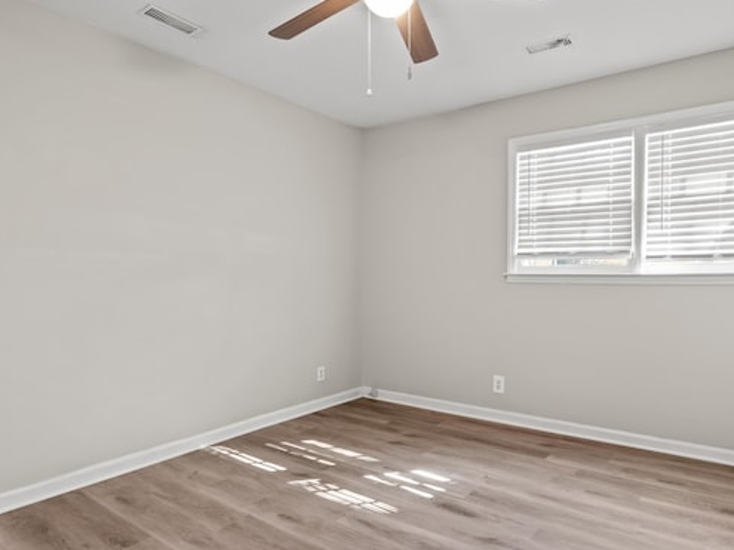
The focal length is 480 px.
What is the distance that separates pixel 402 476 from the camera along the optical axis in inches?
111

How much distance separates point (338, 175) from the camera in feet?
14.8

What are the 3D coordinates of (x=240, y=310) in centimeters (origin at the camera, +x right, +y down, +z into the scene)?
(-94, 27, 366)

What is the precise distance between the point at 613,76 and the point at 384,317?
272 centimetres

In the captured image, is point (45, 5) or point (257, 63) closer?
point (45, 5)

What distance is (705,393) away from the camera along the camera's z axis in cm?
295

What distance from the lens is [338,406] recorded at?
433 cm

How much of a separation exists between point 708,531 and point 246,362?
118 inches

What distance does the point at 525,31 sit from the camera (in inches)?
109

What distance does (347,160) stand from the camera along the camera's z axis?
15.1ft

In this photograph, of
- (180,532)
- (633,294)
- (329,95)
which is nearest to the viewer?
(180,532)

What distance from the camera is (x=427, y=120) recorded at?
426 cm

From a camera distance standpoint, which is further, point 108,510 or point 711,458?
point 711,458

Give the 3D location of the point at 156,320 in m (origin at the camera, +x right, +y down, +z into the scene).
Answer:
(-1.34, 0.29, 3.15)

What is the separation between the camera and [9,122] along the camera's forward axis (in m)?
2.56

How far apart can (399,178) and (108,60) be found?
242 cm

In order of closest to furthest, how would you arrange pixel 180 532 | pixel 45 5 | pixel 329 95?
pixel 180 532, pixel 45 5, pixel 329 95

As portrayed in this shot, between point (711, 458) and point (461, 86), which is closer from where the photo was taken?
point (711, 458)

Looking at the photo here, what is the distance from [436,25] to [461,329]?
92.7 inches

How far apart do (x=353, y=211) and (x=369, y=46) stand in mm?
1872

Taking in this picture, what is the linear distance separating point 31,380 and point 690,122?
4187 mm

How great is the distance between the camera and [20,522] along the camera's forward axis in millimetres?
2381

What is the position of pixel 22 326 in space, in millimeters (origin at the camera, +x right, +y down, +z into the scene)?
(-1781, 270, 2598)
